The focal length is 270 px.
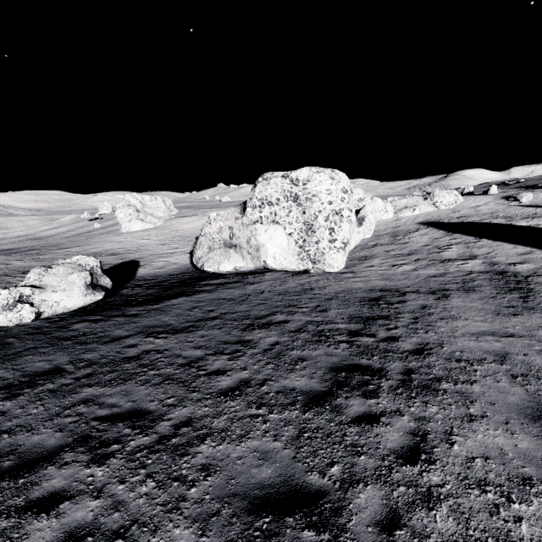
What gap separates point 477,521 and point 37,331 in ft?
51.1

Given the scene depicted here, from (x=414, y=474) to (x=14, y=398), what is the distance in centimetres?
939

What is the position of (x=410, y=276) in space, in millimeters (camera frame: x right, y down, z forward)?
(8578, 339, 16688)

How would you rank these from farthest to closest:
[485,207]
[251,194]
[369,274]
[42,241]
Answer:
[42,241], [485,207], [251,194], [369,274]

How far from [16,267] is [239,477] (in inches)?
1587

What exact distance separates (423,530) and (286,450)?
89.1 inches

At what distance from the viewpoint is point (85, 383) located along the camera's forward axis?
24.9 ft

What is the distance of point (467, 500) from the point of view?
407 centimetres

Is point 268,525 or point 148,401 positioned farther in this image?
point 148,401

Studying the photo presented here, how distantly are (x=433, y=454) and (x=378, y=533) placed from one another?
187 centimetres

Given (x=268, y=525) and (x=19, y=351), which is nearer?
(x=268, y=525)

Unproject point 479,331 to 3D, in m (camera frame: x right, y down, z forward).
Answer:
(7.29, 2.11, 9.46)

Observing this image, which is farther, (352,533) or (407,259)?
(407,259)

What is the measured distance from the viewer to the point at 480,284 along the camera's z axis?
1425 centimetres

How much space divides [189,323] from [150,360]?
3.23m

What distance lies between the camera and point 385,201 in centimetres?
3888

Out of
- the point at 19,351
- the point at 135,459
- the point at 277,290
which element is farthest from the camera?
the point at 277,290

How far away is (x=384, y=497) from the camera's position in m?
4.16

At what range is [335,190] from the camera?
1744cm

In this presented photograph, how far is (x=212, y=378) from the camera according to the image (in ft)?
24.6

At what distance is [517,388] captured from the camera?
257 inches

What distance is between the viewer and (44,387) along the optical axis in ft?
24.6

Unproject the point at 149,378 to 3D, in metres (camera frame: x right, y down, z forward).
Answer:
(-3.46, 3.05, 7.71)
